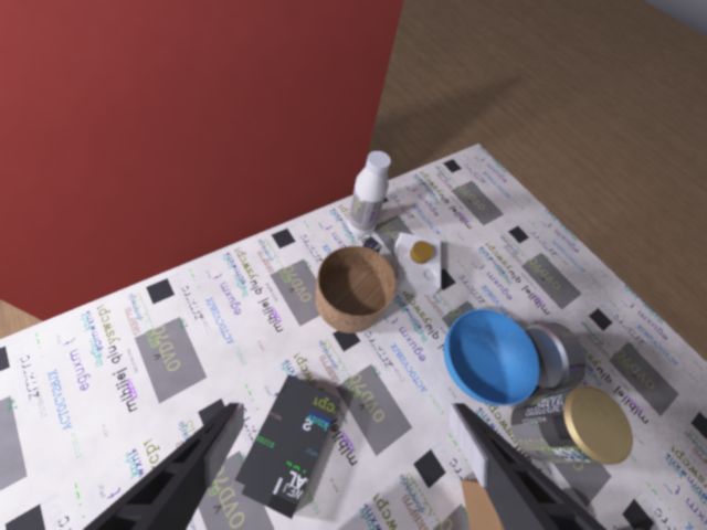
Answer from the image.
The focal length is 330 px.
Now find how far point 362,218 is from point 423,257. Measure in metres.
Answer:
0.110
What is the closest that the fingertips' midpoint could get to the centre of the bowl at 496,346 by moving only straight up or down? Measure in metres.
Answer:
0.239
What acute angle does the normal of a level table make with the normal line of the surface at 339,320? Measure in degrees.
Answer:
89
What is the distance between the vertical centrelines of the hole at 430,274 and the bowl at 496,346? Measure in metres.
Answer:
0.135
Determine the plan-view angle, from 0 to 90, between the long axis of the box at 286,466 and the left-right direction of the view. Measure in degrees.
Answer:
67
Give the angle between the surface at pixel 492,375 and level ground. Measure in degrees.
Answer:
1
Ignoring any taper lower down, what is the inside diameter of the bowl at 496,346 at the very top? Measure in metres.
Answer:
0.119
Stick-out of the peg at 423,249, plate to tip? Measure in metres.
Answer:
0.016
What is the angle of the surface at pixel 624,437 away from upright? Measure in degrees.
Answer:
90
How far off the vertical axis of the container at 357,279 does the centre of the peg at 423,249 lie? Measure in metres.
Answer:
0.121
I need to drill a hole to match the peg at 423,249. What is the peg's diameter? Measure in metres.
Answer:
0.031
